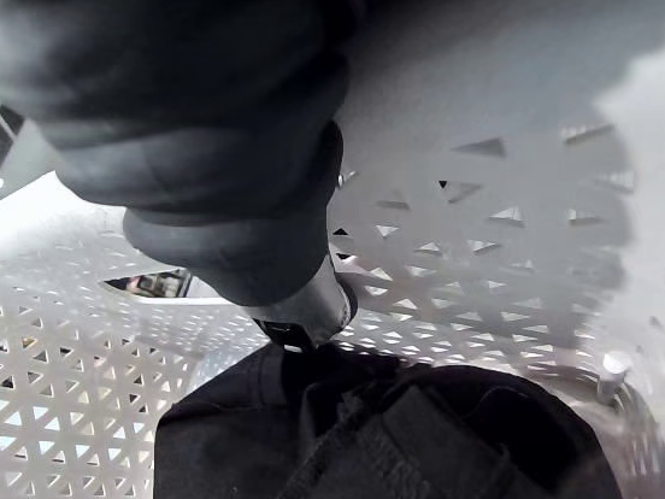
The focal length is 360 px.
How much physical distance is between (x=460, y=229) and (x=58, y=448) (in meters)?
0.244

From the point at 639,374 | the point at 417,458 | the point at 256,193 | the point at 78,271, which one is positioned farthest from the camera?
the point at 78,271

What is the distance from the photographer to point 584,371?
13.3cm

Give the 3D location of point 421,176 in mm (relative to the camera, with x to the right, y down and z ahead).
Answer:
(17, -14, 71)

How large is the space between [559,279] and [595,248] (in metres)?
0.014

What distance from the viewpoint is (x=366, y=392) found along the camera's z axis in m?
0.109

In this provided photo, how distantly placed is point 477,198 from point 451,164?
0.010m

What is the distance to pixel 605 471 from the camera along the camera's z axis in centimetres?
9.4

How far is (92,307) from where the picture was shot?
192 millimetres

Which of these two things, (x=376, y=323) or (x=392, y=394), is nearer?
(x=392, y=394)

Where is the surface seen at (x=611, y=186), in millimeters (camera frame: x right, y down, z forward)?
(48, -11, 63)

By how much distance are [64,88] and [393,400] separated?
0.322 ft

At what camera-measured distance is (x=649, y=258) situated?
0.076 metres

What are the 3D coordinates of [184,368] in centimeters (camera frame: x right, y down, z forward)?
(-10.6, 8.5, 26.2)

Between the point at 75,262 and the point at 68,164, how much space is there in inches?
3.79

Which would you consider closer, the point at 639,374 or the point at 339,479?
the point at 339,479

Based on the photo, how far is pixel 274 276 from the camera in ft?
0.244

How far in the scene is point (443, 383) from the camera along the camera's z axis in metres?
0.111

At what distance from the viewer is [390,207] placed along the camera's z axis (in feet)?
0.264

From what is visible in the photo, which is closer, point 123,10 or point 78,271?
point 123,10

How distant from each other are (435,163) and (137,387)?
248mm

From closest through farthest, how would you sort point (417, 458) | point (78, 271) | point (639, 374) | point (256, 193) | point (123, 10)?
1. point (123, 10)
2. point (256, 193)
3. point (417, 458)
4. point (639, 374)
5. point (78, 271)

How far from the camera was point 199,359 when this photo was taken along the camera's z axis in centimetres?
26.5
